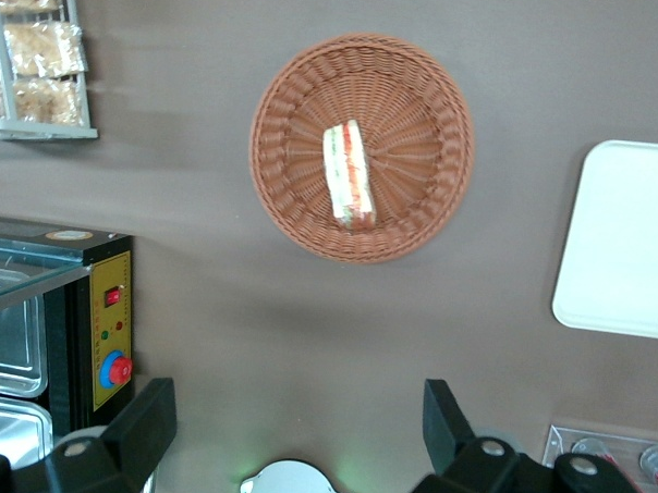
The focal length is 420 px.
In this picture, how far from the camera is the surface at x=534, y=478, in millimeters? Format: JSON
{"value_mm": 98}

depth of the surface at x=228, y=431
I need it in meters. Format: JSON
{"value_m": 0.736}

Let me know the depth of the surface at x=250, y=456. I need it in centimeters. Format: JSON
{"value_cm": 74.1}

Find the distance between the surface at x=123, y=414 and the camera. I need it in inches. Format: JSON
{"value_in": 4.8}

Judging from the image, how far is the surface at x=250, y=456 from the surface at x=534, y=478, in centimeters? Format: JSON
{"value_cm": 74.0}

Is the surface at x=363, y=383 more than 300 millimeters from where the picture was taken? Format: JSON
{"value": true}

